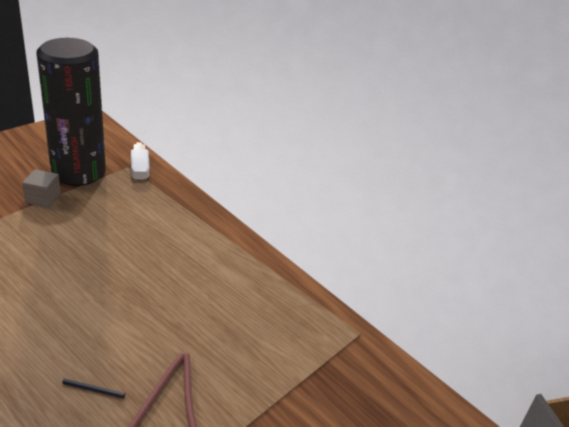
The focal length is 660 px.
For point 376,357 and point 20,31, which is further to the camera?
point 20,31

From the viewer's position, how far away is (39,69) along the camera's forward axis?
0.58 metres

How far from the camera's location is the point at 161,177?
679 millimetres

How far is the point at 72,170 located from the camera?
0.63 metres

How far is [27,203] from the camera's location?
2.027 feet

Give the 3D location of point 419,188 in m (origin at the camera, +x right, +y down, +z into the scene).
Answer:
(0.469, -0.085, 2.286)

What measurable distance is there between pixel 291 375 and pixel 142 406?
0.11 meters

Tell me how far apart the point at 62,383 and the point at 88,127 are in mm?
253

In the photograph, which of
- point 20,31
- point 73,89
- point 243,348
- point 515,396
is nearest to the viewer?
point 243,348

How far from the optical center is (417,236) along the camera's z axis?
206.3 cm

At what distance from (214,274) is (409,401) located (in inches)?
7.62

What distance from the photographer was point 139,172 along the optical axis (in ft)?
2.17

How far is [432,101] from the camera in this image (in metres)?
2.86

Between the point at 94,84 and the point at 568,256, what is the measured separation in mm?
1825

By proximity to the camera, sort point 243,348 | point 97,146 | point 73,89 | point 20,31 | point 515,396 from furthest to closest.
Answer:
point 515,396, point 20,31, point 97,146, point 73,89, point 243,348

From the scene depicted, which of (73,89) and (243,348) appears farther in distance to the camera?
(73,89)

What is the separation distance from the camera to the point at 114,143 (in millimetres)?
722

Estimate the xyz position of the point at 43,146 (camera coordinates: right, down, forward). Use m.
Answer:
(-0.256, -0.071, 0.702)

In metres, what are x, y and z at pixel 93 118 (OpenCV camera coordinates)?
(-0.178, -0.088, 0.614)

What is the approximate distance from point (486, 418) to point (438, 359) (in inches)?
48.26

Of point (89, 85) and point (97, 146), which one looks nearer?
point (89, 85)

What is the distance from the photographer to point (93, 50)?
0.59m

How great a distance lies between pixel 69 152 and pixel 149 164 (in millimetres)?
83
